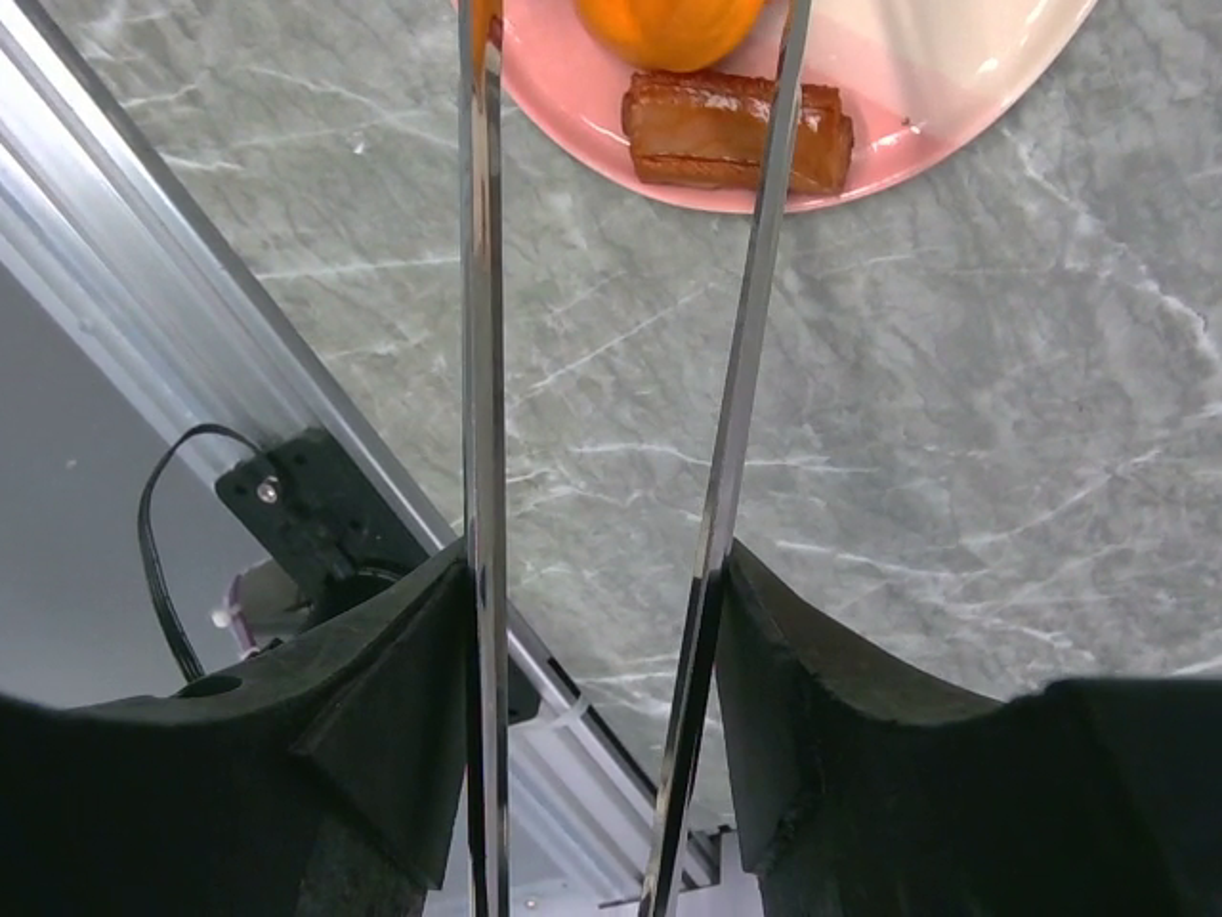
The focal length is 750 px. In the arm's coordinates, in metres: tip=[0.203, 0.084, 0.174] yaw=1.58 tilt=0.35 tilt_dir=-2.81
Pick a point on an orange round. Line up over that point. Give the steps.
Orange round: at (680, 37)
Where the gripper would land: (666, 282)
Error right in the image: about 0.005 m
Error up in the image: about 0.085 m
Image right, in the arm's axes = (cos(yaw), sin(yaw)) = (cos(1.58), sin(1.58)) = (-0.009, 1.000)
Image up, in the arm's axes = (-sin(yaw), cos(yaw)) = (-1.000, -0.009)
Move = error right * image right + error up * image up = 0.005 * (-0.009, 1.000) + 0.085 * (-1.000, -0.009) = (-0.085, 0.004) m
Goal = tip + move = (0.203, 0.084) + (-0.085, 0.004) = (0.118, 0.088) m
Length of the move = sqrt((-0.085)^2 + 0.004^2) = 0.085 m
Lined up before moving (within 0.02 m)? 0.085 >= 0.02, so no
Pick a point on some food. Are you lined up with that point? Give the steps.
Food: at (694, 125)
Where the gripper would land: (666, 282)
Error right in the image: about 0.009 m
Error up in the image: about 0.060 m
Image right, in the arm's axes = (cos(yaw), sin(yaw)) = (cos(1.58), sin(1.58)) = (-0.009, 1.000)
Image up, in the arm's axes = (-sin(yaw), cos(yaw)) = (-1.000, -0.009)
Move = error right * image right + error up * image up = 0.009 * (-0.009, 1.000) + 0.060 * (-1.000, -0.009) = (-0.060, 0.008) m
Goal = tip + move = (0.203, 0.084) + (-0.060, 0.008) = (0.143, 0.092) m
Length of the move = sqrt((-0.060)^2 + 0.008^2) = 0.061 m
Lined up (within 0.02 m)? 0.061 >= 0.02, so no
